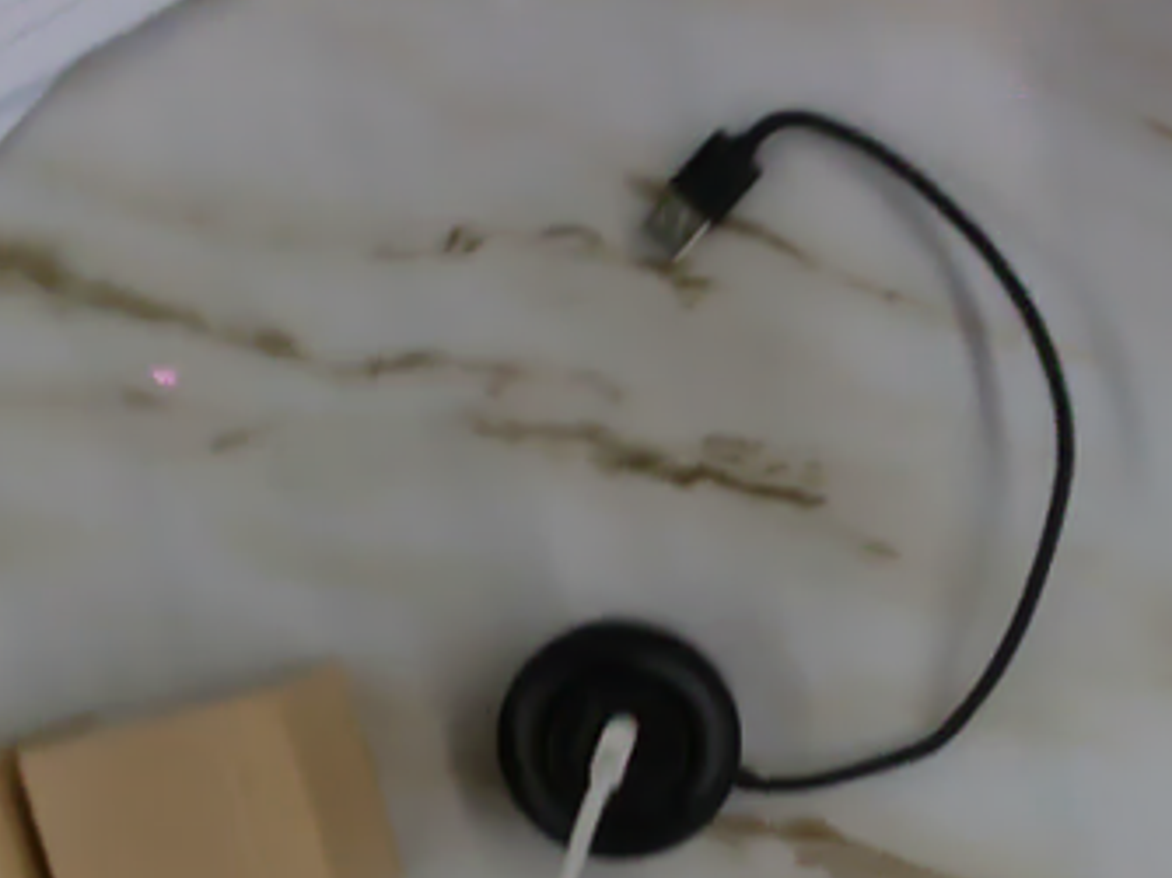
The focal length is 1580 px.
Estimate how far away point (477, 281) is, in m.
0.39
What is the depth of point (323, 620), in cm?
39.9
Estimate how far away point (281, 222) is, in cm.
38.9
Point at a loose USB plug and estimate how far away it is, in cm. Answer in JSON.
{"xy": [690, 190], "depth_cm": 37.7}
